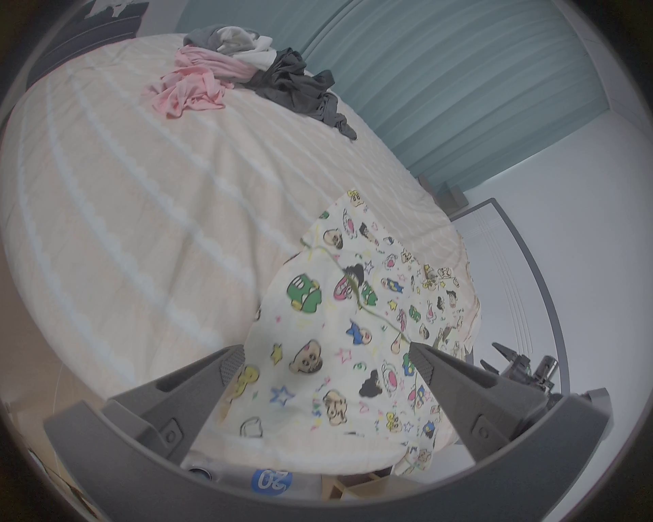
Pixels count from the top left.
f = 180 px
Q: So how far away from us is the spot at pixel (359,338) in this picture?
A: about 24.3 cm
Q: Need the closer of the spot at pixel (468,194) and the spot at pixel (303,145) to the camera.
A: the spot at pixel (303,145)
Q: How far is it from the spot at pixel (468,194) over to the spot at pixel (359,338)?
A: about 171.0 cm
Q: Could you estimate how far the spot at pixel (484,245) is from the camera?
A: about 86.7 cm
Q: Any idea how far the spot at pixel (278,119) is from the spot at pixel (484,245)?
A: about 125.1 cm
Q: Do you think the spot at pixel (304,245) or the spot at pixel (278,119) is closer to the camera?
A: the spot at pixel (304,245)
